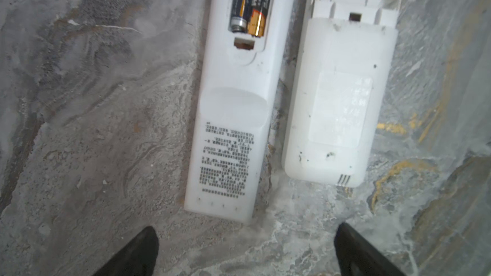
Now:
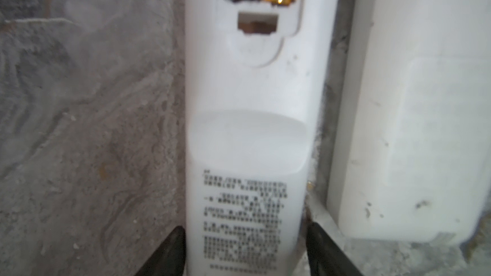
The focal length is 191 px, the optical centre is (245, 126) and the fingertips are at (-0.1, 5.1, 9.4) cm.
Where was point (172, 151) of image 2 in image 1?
[185, 116]
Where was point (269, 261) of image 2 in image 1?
[240, 188]
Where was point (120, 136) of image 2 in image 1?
[153, 104]
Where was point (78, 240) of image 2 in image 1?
[107, 177]
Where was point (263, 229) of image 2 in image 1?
[238, 164]
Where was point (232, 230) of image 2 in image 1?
[219, 163]
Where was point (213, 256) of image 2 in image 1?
[205, 182]
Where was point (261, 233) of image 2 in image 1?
[236, 167]
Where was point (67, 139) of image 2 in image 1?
[117, 102]
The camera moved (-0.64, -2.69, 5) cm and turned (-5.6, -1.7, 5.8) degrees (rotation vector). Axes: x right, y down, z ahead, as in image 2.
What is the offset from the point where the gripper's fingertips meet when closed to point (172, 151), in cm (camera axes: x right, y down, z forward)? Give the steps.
Same point in image 1: (185, 116)
Lens distortion: small, but non-square pixels can throw off triangulation
Depth ≈ 9.0 cm
Right of the camera = (x - centre x) × depth / focal length = (172 - 245) × 9.0 / 191 = -3.4 cm
Down from the camera = (y - centre y) × depth / focal length = (151 - 126) × 9.0 / 191 = 1.2 cm
From the fingertips = (right, down, depth) - fingertips = (-3.4, 1.2, 9.0) - (-0.1, 5.1, 9.4) = (-3.3, -3.9, -0.4) cm
Between the fingers? no
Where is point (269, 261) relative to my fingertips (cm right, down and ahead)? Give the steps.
Same point in image 1: (240, 188)
Lens distortion: small
Without the rotation = (240, 188) rotated by (5.6, 1.7, -5.8) degrees = (251, 168)
Shift in y = 168 - 261 = -93 px
Pixels from centre = 168 - 126 = 42 px
Depth = (focal length × move down - pixels from centre × move ahead) / shift = (191 × (-2.69) - 42 × 5) / (-93) = (-513.79 - 210) / (-93) = -723.79 / (-93) = 7.8 cm
Right of the camera ≈ 1.0 cm
Down from the camera ≈ 5.1 cm
From the fingertips = (right, down, depth) - fingertips = (1.0, 5.1, 7.8) - (-0.1, 5.1, 9.4) = (1.1, 0.0, -1.6) cm
Between the fingers? yes
